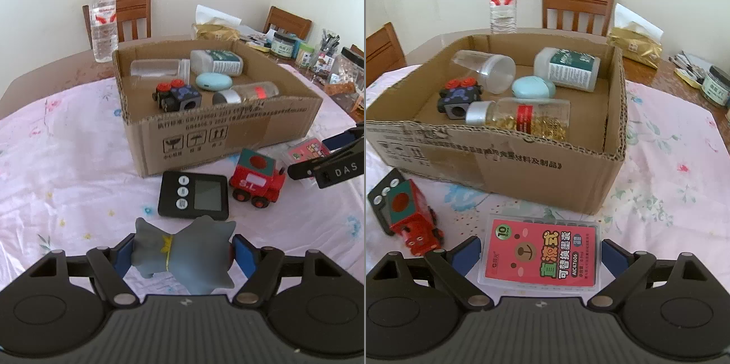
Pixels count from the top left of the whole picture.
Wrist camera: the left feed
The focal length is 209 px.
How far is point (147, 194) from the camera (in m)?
0.211
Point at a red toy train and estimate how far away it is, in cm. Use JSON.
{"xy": [255, 179], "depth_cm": 17.9}
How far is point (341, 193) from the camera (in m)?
0.224
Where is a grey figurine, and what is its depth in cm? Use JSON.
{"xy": [185, 257], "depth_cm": 12.4}
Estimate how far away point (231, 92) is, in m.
0.233
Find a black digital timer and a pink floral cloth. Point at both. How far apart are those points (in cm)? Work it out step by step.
Black digital timer: pixel (194, 195), depth: about 20.5 cm
Pink floral cloth: pixel (49, 182), depth: about 20.9 cm
Difference in the image plane: about 17.1 cm
Depth difference = 20.9 - 20.5 = 0.4 cm
Total distance = sqrt(difference in the image plane^2 + depth difference^2) = sqrt(17.1^2 + 0.4^2) = 17.1 cm
